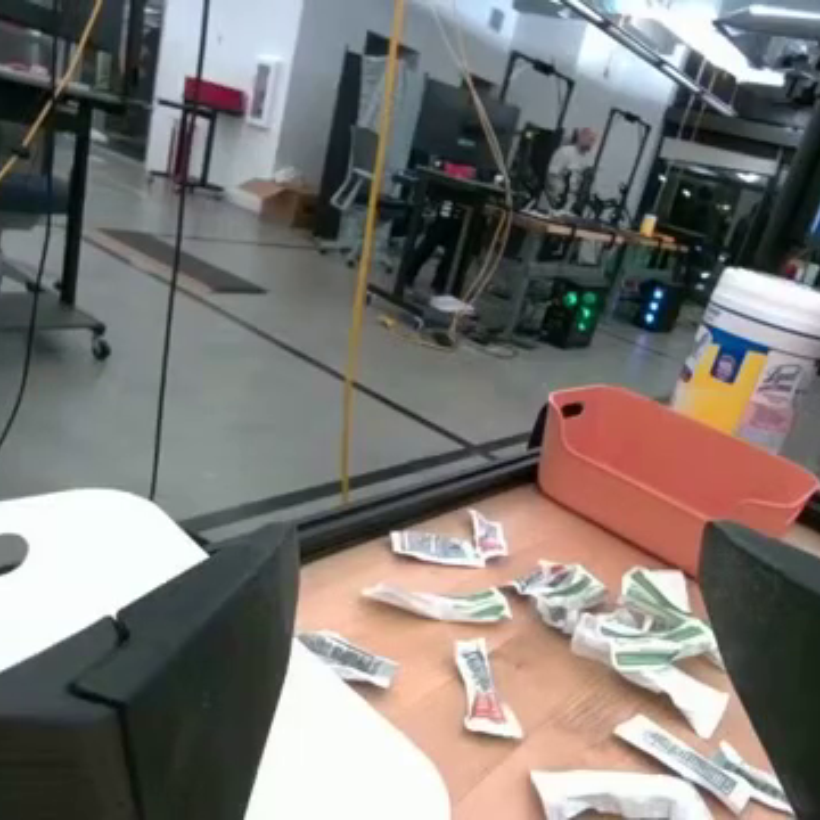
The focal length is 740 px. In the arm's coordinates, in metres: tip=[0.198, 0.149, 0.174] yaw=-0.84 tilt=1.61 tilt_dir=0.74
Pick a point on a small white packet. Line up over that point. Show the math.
Small white packet: pixel (641, 732)
Spot straight below the gripper: below the image
Offset right in the image ≈ 0.133 m
Offset up in the image ≈ 0.191 m
Image right, in the arm's axes = (cos(yaw), sin(yaw)) = (cos(-0.84), sin(-0.84)) = (0.667, -0.745)
Image up, in the arm's axes = (-sin(yaw), cos(yaw)) = (0.745, 0.667)
Move = offset right × image right + offset up × image up = 0.133 × (0.667, -0.745) + 0.191 × (0.745, 0.667) = (0.231, 0.028) m
New position = tip + move = (0.198, 0.149) + (0.231, 0.028) = (0.429, 0.177) m
Distance to move = √(0.231² + 0.028²) = 0.233 m
Already lined up (within 0.02 m)? 0.233 ≥ 0.02, so no
